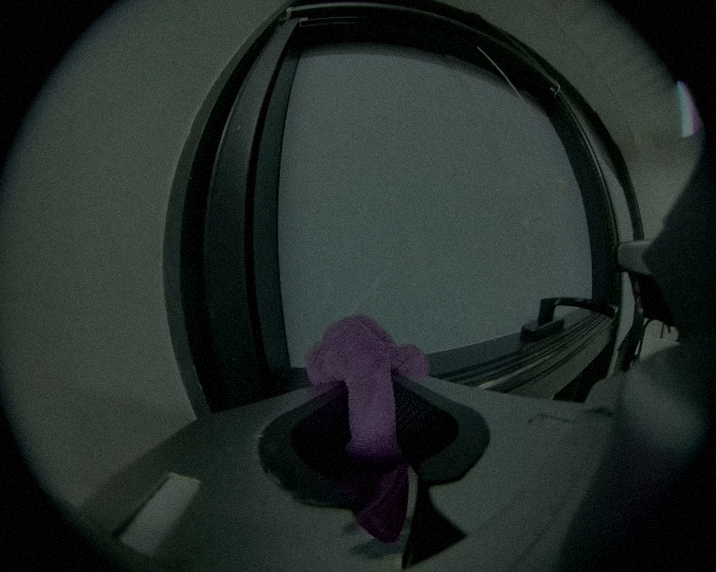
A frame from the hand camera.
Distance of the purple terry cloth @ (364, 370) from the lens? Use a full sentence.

The distance from the camera to the purple terry cloth @ (364, 370) is 9.5 cm.

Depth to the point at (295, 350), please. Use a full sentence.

The picture puts the point at (295, 350) at a depth of 20.6 cm.

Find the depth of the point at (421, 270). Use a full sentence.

The point at (421, 270) has a depth from the camera of 21.2 cm.

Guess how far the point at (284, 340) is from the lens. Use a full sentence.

The point at (284, 340) appears at a camera distance of 19.7 cm.

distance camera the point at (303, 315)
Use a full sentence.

The z-distance from the camera to the point at (303, 315) is 20.7 cm.

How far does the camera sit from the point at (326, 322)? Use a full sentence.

Measured from the camera, the point at (326, 322) is 20.9 cm away.

